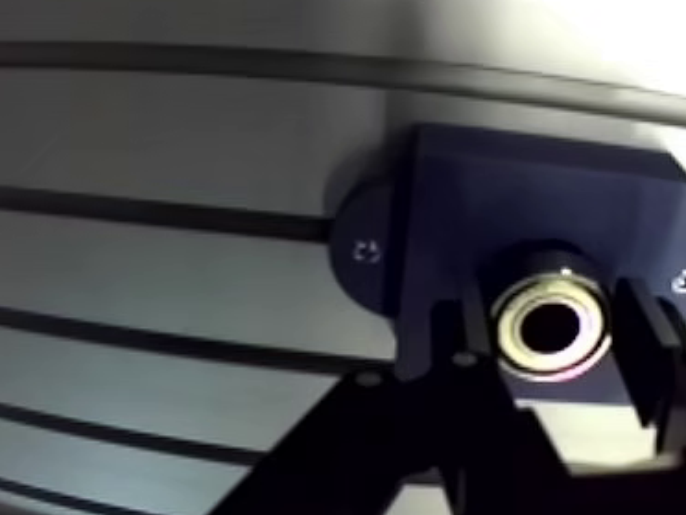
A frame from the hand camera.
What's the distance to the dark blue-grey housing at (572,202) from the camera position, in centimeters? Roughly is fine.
It's roughly 17 centimeters from the lens.
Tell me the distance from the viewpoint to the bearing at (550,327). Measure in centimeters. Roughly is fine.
Approximately 18 centimeters.
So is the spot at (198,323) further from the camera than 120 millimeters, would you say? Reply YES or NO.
YES.
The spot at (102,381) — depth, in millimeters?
It's roughly 257 millimeters from the lens.
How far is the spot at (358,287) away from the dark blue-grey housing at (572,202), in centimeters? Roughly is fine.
Approximately 7 centimeters.
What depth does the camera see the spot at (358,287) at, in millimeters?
It's about 210 millimeters away.
